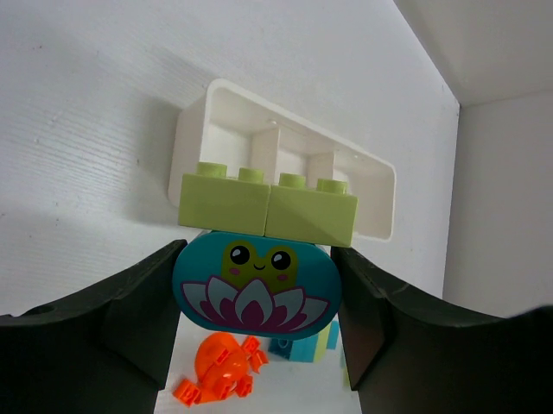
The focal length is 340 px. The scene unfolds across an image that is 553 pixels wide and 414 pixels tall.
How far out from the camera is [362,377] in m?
0.102

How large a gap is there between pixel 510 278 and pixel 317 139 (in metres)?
0.584

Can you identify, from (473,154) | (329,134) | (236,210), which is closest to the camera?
(236,210)

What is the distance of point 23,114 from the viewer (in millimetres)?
208

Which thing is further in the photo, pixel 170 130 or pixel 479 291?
pixel 479 291

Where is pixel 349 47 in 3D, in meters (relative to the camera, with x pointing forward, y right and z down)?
(0.463, 0.098, -0.226)

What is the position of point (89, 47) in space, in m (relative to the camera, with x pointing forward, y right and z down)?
(0.234, -0.132, -0.116)

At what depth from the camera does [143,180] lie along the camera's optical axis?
0.856 feet

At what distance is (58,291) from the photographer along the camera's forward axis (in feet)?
0.724

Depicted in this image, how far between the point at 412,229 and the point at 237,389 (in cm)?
42.5

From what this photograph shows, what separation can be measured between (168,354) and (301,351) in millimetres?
250

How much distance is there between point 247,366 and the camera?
0.314 metres

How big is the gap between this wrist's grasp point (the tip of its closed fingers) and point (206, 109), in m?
0.125

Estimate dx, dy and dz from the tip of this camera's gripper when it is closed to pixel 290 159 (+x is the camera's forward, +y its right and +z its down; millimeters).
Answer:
(221, 20, -73)

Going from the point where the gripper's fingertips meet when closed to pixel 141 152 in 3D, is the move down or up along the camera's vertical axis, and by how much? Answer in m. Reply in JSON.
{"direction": "up", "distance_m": 0.062}

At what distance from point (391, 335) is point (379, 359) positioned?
0.012m

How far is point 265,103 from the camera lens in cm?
26.9

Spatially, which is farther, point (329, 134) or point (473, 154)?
point (473, 154)

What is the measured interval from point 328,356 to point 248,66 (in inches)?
13.93

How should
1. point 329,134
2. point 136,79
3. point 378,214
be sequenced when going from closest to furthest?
point 136,79, point 329,134, point 378,214

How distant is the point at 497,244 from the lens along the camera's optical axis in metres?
0.703

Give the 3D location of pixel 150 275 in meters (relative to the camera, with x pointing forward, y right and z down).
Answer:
(0.102, -0.038, 0.019)

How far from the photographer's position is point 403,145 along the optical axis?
577mm

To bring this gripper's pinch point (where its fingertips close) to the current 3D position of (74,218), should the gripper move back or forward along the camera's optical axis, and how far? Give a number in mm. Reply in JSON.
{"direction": "forward", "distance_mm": 78}

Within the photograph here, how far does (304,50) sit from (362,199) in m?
0.199

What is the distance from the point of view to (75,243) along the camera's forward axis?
0.747 ft

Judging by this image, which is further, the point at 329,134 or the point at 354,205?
the point at 329,134
